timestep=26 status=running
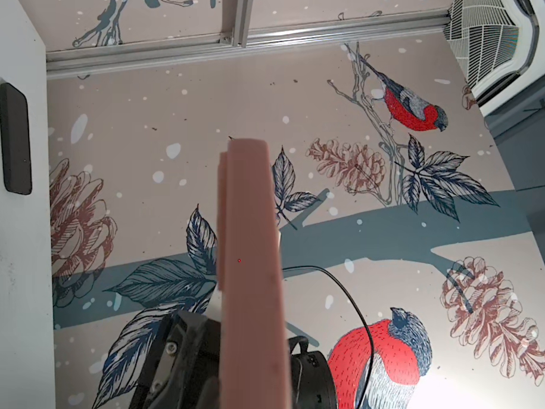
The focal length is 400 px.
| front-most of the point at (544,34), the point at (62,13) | the point at (62,13) |
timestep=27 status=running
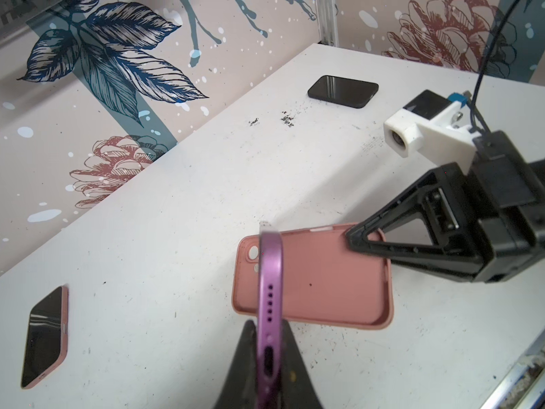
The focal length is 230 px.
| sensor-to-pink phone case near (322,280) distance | 19.8 centimetres |
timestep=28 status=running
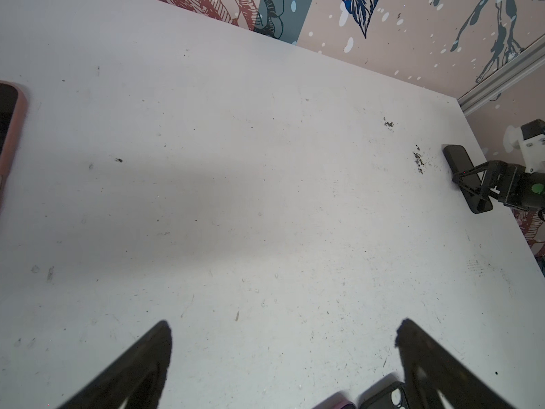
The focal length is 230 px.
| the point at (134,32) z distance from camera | 30.9 centimetres |
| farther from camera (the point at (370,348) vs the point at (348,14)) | the point at (348,14) |
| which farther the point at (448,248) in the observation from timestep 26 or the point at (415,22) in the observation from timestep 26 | the point at (415,22) in the observation from timestep 26 |
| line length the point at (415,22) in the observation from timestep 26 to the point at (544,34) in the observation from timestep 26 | 151.3 centimetres |
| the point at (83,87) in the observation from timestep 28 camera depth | 26.0 centimetres |
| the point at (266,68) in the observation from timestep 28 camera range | 37.9 centimetres |
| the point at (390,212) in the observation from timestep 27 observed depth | 18.1 centimetres |
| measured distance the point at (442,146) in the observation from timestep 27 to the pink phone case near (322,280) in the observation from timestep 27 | 14.1 centimetres |
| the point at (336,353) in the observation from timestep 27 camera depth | 27.1 centimetres |
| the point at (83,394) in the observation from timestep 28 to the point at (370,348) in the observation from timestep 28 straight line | 29.1 centimetres |
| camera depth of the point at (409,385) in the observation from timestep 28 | 8.7 centimetres |
